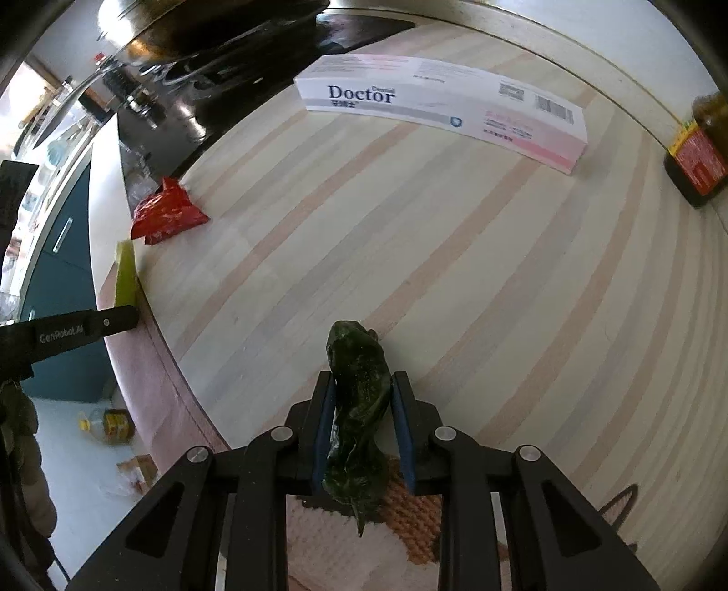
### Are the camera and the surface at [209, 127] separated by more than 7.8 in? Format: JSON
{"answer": true}

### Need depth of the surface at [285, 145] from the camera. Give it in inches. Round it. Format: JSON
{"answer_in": 9}

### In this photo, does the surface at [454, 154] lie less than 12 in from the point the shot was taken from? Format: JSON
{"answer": true}

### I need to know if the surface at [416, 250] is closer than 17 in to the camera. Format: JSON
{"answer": true}

